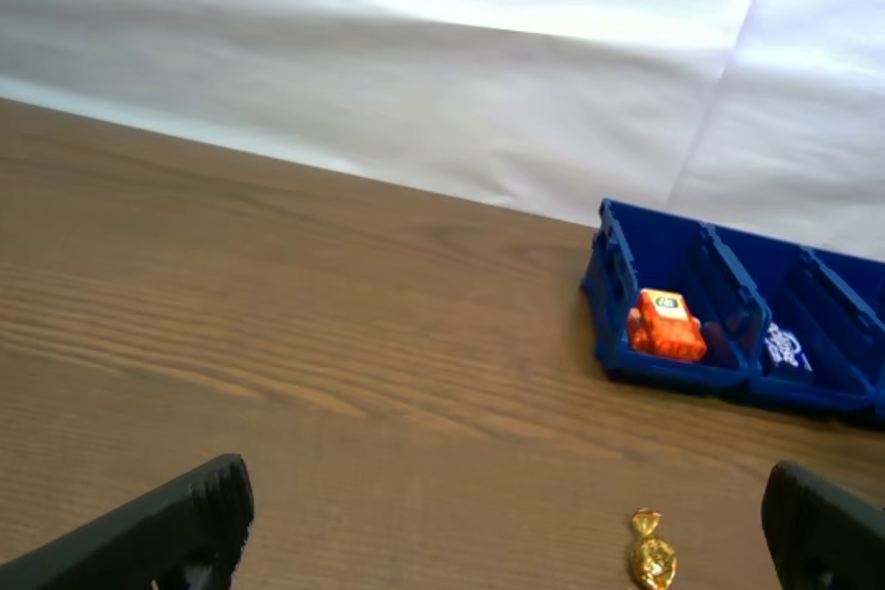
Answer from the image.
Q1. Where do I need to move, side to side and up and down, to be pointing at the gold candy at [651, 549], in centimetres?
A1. right: 7.2 cm / down: 16.4 cm

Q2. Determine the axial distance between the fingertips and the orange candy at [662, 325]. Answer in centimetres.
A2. 27.8 cm

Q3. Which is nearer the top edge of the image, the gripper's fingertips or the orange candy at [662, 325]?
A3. the orange candy at [662, 325]

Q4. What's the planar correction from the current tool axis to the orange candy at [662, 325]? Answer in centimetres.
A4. right: 10.5 cm / down: 12.0 cm

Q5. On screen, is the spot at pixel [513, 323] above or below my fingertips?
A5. above

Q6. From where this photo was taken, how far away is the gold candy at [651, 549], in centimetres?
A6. 27.2 cm

